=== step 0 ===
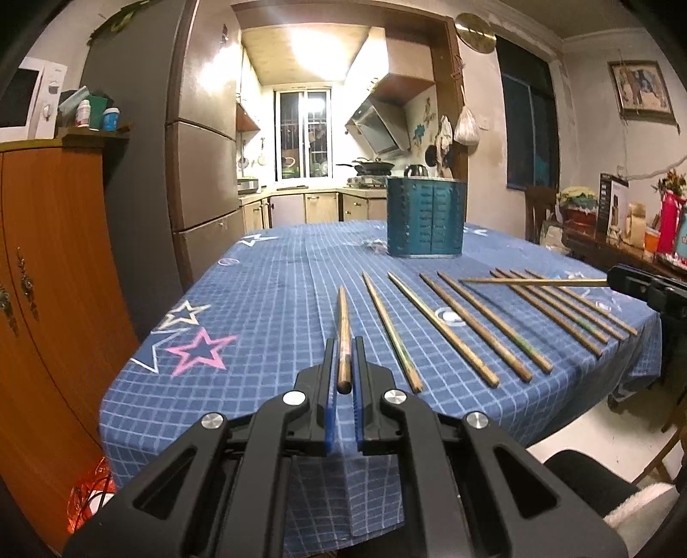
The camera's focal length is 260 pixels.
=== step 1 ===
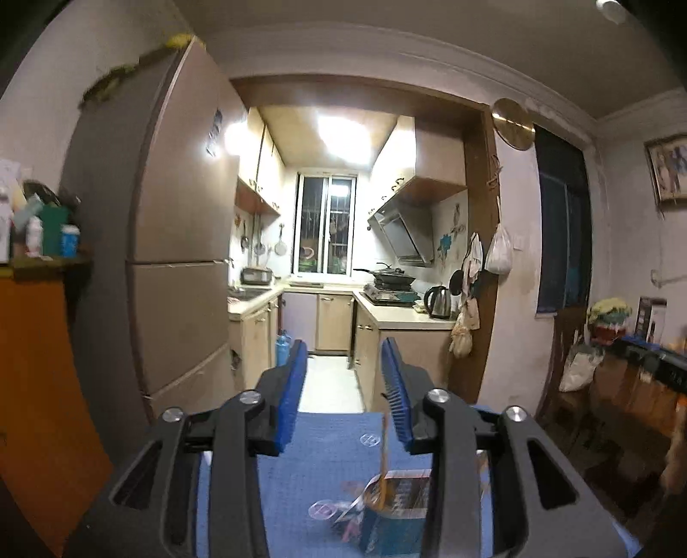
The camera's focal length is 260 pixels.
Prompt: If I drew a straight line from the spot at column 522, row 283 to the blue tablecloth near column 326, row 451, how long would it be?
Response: Straight line: 134.7 centimeters.

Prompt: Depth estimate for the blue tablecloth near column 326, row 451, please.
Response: Close to 49.1 centimeters.

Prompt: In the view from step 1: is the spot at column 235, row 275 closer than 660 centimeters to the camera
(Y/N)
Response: Y

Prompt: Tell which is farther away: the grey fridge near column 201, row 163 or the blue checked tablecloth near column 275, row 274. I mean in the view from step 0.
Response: The grey fridge is the more distant one.

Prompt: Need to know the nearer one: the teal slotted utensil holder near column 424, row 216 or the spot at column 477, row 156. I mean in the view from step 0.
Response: The teal slotted utensil holder near column 424, row 216 is closest.

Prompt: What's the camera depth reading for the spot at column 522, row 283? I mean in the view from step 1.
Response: Somewhere near 125.4 centimeters.

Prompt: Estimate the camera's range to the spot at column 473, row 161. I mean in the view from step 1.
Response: Maybe 135.6 centimeters.

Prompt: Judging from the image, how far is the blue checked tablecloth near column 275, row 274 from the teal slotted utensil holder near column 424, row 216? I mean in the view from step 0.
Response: Somewhere around 26.6 centimeters.

